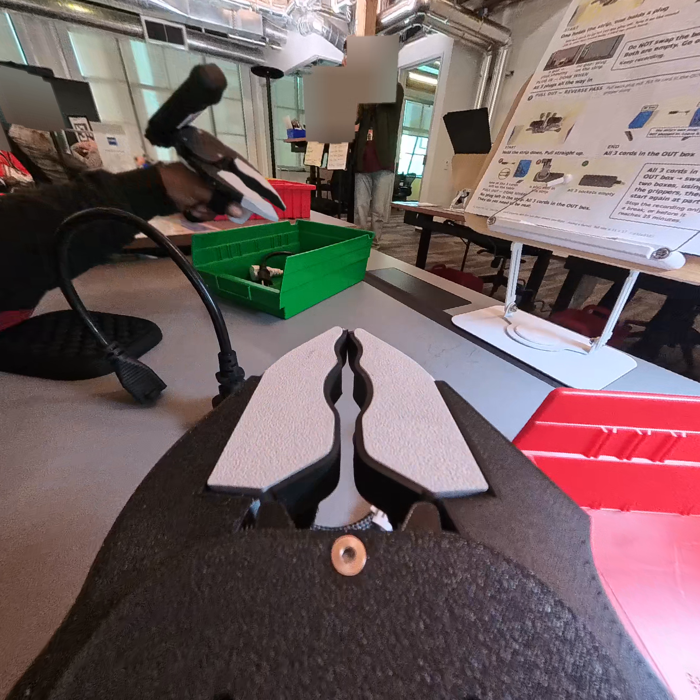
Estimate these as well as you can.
<question>Find the depth of the spot at pixel [581, 231]. Round it. Answer in a sentence.</question>
<answer>Looking through the camera, the spot at pixel [581, 231] is about 0.34 m away.</answer>
<question>What distance is the spot at pixel [253, 405] from the camera at? Round it. Answer in a sentence.</question>
<answer>From the lens, the spot at pixel [253, 405] is about 0.09 m away.</answer>
<question>How far is the spot at pixel [243, 338] from me, looking through this camera? Round it. Answer in a sentence.</question>
<answer>The camera sees the spot at pixel [243, 338] at a depth of 0.41 m.</answer>
<question>Check which of the spot at pixel [487, 340] and the spot at pixel [268, 449] is farther from the camera. Answer in a sentence.</question>
<answer>Between the spot at pixel [487, 340] and the spot at pixel [268, 449], the greater distance from the camera belongs to the spot at pixel [487, 340].</answer>
<question>how much further is the spot at pixel [605, 306] than the spot at pixel [443, 421] from the cam
Round it. Answer in a sentence.</question>
<answer>The distance from the camera to the spot at pixel [605, 306] minus the distance to the spot at pixel [443, 421] comes out to 1.80 m.</answer>
<question>Length of the straight line joining the spot at pixel [487, 340] and the spot at pixel [253, 405]? Round it. Reply in plain English.</question>
<answer>Straight-line distance, the spot at pixel [487, 340] to the spot at pixel [253, 405]: 0.43 m.</answer>
<question>How long would a straight line from the spot at pixel [581, 231] to the spot at pixel [268, 449] be? Round it. Answer in a sentence.</question>
<answer>In the real scene, the spot at pixel [581, 231] and the spot at pixel [268, 449] are separated by 0.43 m, point to point.</answer>
